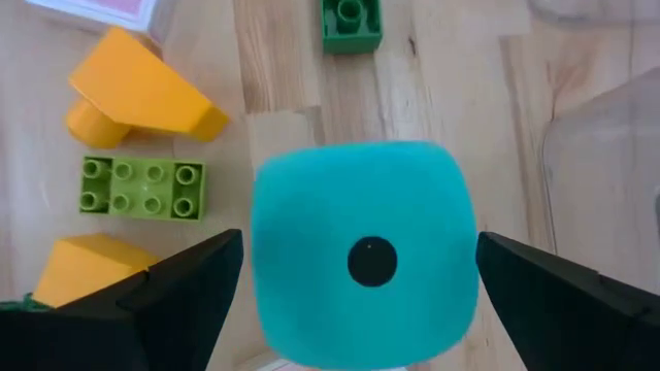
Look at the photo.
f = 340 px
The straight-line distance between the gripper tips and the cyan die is 0.5 cm.
